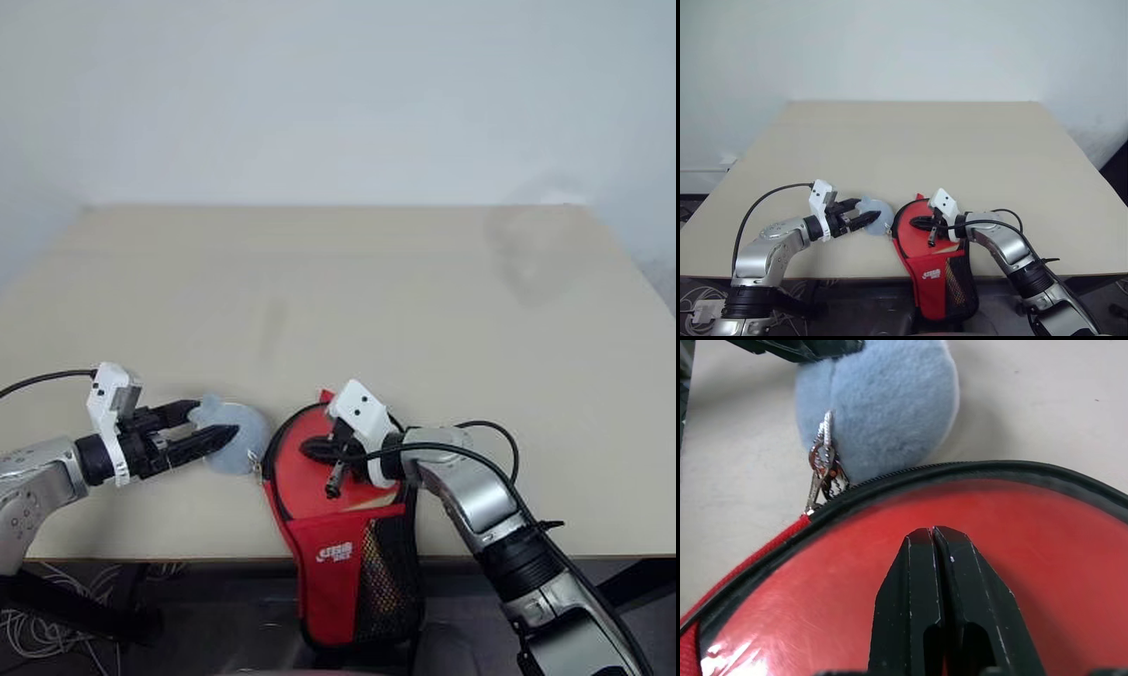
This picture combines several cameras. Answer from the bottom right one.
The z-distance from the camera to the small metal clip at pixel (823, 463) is 0.124 m.
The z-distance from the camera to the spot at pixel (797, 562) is 0.111 m.
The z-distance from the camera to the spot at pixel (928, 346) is 0.120 m.
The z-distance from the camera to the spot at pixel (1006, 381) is 0.192 m.
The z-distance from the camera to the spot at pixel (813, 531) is 0.116 m.
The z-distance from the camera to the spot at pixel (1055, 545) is 0.111 m.
